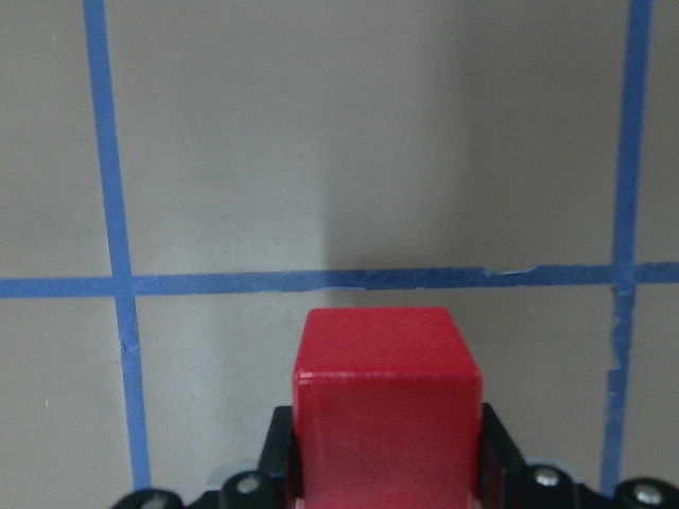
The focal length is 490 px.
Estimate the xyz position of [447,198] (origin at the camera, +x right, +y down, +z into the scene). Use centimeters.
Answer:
(5.1, -2.7, 24.2)

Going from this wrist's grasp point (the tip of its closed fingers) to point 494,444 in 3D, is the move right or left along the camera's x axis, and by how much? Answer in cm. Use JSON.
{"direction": "right", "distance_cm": 2.8}

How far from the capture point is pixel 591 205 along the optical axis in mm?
239

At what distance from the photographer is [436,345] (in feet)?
0.49

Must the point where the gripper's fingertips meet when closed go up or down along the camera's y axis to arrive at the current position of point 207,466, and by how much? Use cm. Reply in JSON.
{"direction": "down", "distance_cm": 5.8}

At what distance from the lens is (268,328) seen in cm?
25.6

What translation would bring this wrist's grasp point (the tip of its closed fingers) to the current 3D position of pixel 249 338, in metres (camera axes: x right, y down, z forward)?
(-0.061, -0.014, 0.097)

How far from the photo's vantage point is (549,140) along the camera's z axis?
0.24 metres

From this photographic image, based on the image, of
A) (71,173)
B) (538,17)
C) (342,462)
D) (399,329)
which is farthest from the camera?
(71,173)

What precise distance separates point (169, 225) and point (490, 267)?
0.16 metres

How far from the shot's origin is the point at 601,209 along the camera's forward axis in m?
0.24

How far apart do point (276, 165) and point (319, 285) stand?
64 millimetres

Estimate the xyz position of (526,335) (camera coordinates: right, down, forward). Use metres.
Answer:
(0.092, 0.042, 0.249)

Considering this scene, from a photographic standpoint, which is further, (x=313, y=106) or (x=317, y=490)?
(x=313, y=106)

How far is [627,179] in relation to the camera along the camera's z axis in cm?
23.5

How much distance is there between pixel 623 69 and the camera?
0.756 ft

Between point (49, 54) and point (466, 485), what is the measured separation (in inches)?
10.51

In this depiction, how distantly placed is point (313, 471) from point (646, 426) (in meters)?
0.20

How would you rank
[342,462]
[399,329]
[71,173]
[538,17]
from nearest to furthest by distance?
1. [342,462]
2. [399,329]
3. [538,17]
4. [71,173]

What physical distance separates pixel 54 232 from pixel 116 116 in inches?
2.73

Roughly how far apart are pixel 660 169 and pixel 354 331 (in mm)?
180

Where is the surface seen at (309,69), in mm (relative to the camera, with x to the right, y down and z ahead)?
(-17, -90, 239)

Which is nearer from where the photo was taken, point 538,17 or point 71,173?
point 538,17

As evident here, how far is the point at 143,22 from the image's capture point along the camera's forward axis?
0.786 ft

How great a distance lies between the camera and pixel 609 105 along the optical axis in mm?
233

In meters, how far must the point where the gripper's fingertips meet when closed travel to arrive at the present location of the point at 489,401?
0.12

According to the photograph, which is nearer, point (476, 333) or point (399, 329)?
point (399, 329)
